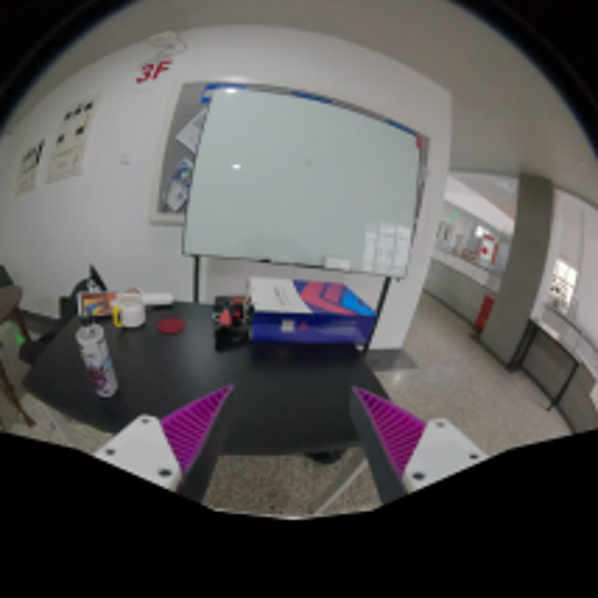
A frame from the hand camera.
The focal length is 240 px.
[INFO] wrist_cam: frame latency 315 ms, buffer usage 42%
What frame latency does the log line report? The log line reports a frame latency of 315 ms.
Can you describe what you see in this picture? A dark table holding a mug, a spray can or bottle, a red disc and a colourful box stands in front of a whiteboard, with your gripper fingers in the foreground and a hallway to the right.
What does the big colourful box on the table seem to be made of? It seems to be made of cardboard.
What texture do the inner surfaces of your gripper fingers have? Parallel ridges
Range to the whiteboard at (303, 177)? 1065 mm.
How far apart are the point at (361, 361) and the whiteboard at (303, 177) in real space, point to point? 863 mm.
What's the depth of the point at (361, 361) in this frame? 716 mm.
